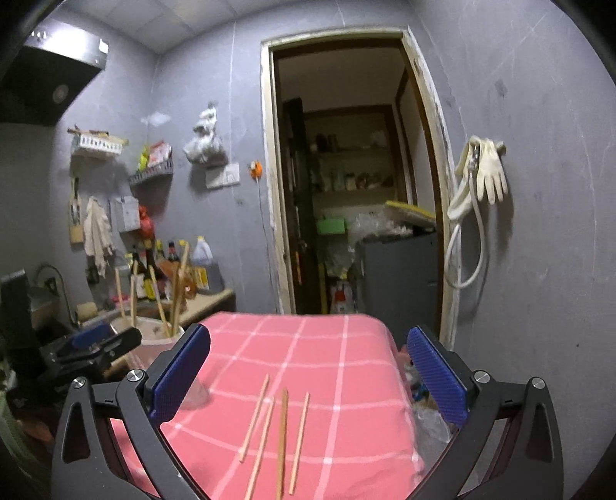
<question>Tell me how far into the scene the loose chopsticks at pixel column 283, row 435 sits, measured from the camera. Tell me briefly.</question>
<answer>Roughly 242 mm.</answer>
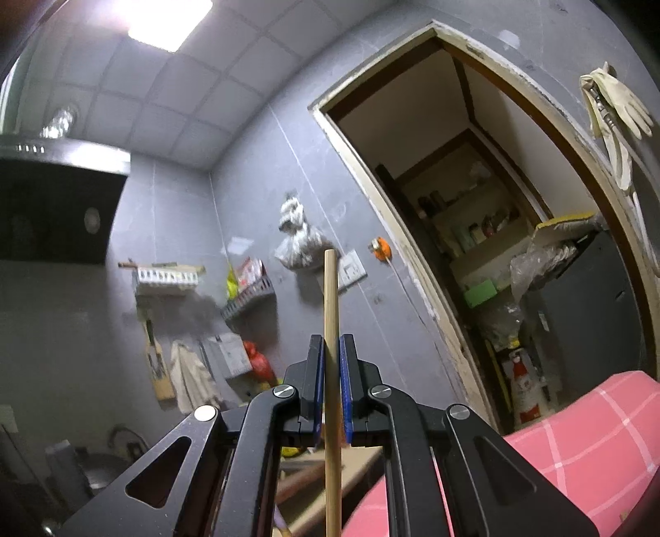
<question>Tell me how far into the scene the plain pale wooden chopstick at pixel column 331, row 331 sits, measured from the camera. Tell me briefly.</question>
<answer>Roughly 117 mm.</answer>
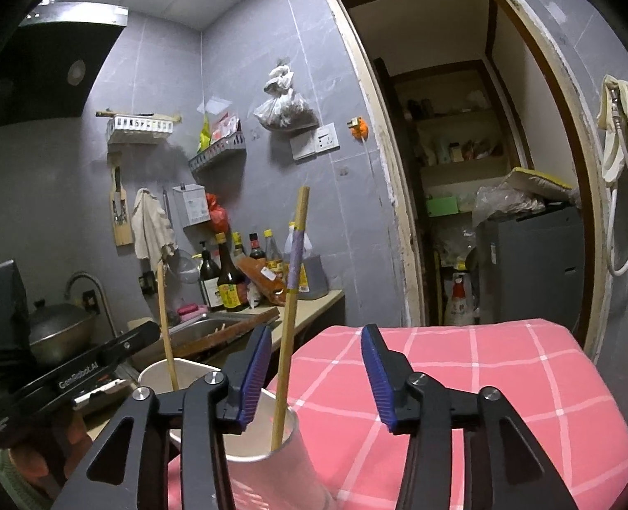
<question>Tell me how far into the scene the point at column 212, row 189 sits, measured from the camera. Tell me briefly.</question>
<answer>Roughly 1055 mm.</answer>
